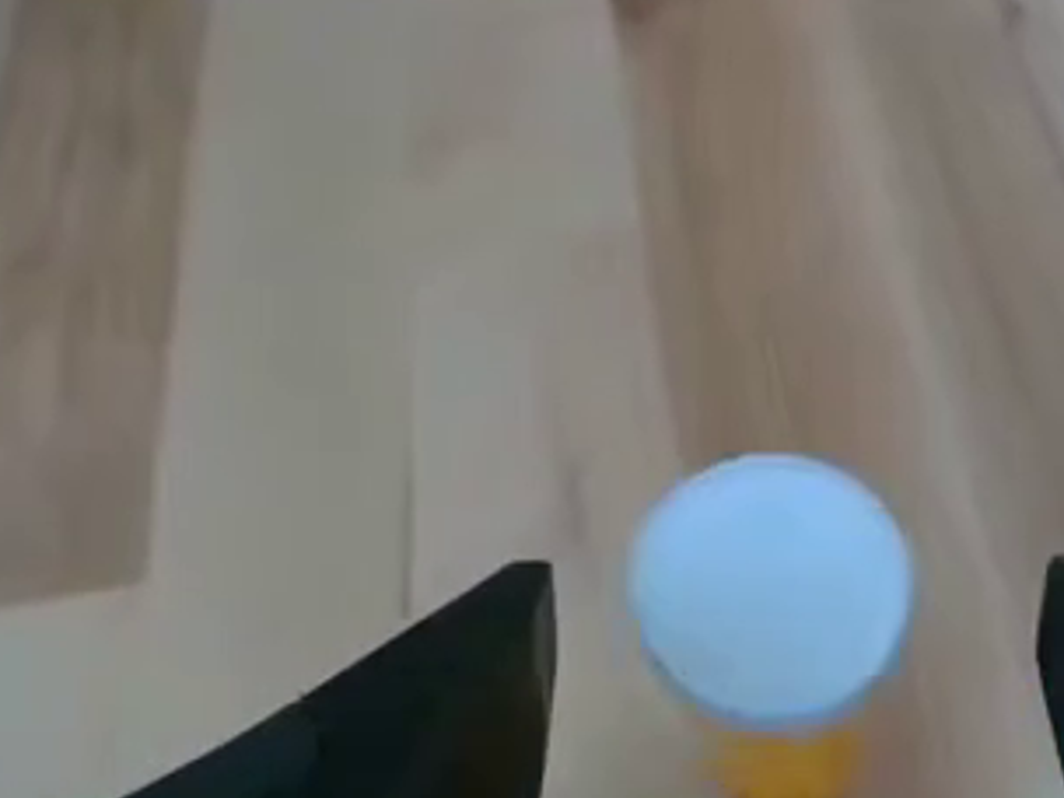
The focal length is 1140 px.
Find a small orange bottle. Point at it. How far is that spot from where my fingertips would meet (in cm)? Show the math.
Where the fingertips would meet: pixel (812, 610), depth ~ 10.9 cm
Small orange bottle: pixel (771, 572), depth ~ 10.5 cm
Ahead = object depth - fingertip depth = 10.5 - 10.9 = -0.4 cm
Right of the fingertips ~ -0.4 cm
Down from the fingertips ~ -0.4 cm
Total distance = sqrt(ahead**2 + right**2 + down**2) = sqrt((-0.4)**2 + (-0.4)**2 + (-0.4)**2) = 0.7 cm
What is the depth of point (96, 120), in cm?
23.3
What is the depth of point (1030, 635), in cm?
16.2
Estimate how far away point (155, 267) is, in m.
0.211
